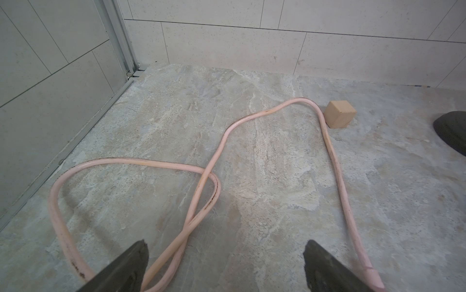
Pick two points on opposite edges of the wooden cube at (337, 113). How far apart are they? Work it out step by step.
Physical size ≈ 4.2 cm
Edge pixels: (327, 105), (349, 123)
Apparent size = √((349 − 327)² + (123 − 105)²) = 28 px
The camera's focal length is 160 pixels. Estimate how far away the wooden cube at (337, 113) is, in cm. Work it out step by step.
Distance from the camera = focal length × physical size ÷ apparent size = 160 × 4.2 ÷ 28 = 24.0 cm
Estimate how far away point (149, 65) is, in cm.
37.2
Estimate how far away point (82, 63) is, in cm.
27.5
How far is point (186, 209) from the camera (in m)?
0.17
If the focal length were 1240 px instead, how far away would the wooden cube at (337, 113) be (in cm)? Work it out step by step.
Distance from the camera = focal length × physical size ÷ apparent size = 1240 × 4.2 ÷ 28 = 186.0 cm
